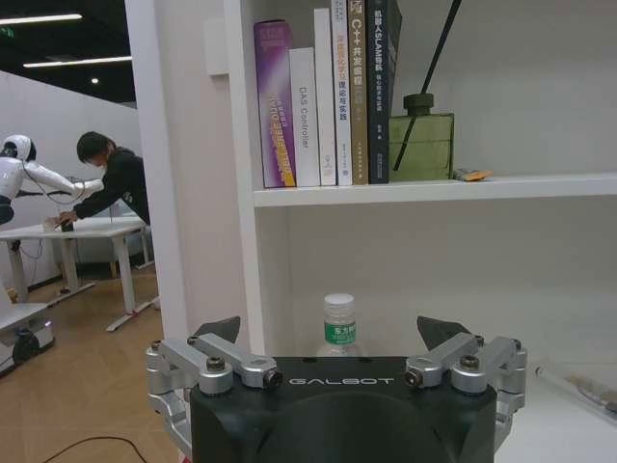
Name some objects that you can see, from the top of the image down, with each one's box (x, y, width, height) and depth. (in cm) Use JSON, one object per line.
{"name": "white book", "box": [332, 0, 21, 185], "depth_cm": 44.8}
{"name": "brown book", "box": [348, 0, 21, 184], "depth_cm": 45.7}
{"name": "black book", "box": [366, 0, 36, 183], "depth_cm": 44.3}
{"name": "white book", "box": [314, 9, 22, 177], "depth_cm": 46.1}
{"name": "purple book", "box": [254, 20, 42, 168], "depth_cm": 46.3}
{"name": "white book", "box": [289, 47, 31, 140], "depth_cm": 46.4}
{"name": "green glass diffuser bottle", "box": [389, 94, 65, 87], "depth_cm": 52.2}
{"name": "white humanoid robot", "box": [0, 135, 103, 240], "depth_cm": 231.8}
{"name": "small orange object", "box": [454, 169, 40, 13], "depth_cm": 47.9}
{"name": "white table", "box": [0, 217, 151, 115], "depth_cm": 287.7}
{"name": "clear plastic bottle", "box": [317, 293, 46, 64], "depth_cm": 48.0}
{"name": "white table", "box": [0, 303, 48, 29], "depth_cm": 231.3}
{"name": "clear plastic tube", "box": [534, 360, 83, 66], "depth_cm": 55.9}
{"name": "white table", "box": [495, 365, 122, 98], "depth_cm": 52.8}

